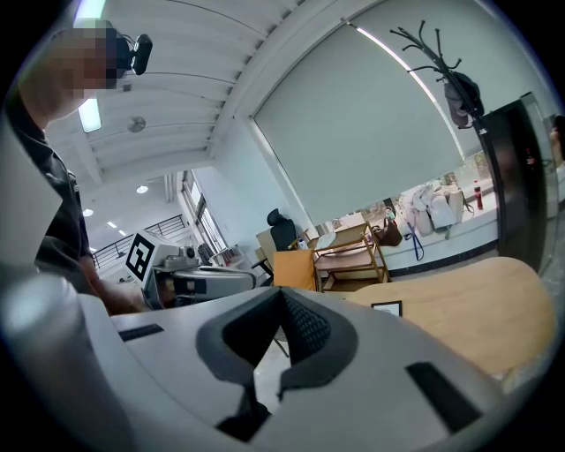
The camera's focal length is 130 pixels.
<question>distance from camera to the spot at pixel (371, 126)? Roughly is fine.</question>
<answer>Around 91 cm.</answer>
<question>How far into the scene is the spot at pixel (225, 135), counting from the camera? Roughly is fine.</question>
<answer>181 cm or so.</answer>
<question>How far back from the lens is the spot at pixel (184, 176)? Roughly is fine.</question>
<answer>Its depth is about 485 cm.</answer>
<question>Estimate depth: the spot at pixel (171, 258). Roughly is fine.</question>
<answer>That's 15 cm.</answer>
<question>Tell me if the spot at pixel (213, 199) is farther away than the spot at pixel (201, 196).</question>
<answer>nope</answer>
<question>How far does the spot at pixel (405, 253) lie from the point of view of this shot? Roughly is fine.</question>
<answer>About 92 cm from the camera.</answer>
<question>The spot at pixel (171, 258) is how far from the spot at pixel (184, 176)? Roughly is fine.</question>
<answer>Best guess: 660 cm.</answer>
